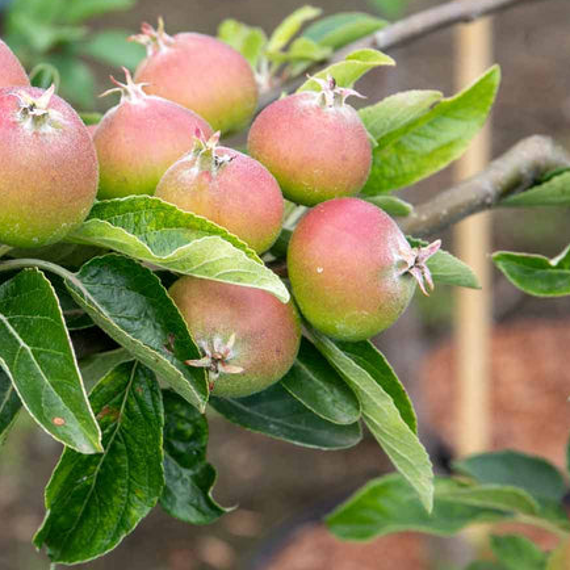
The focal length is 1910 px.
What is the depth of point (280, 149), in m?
0.454
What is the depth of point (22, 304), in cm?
43.3
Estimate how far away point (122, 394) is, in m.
0.464
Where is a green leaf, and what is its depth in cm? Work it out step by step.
Position in the image: (174, 242)
Opposite edges: (89, 213), (289, 297)
Apparent size = √((289 − 89)² + (297 − 213)²) = 217 px
True size ≈ 4.8 cm
Depth = focal length × true size ÷ apparent size = 1910 × 4.8 ÷ 217 = 42.2 cm
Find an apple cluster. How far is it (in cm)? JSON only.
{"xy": [62, 171], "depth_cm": 42.2}
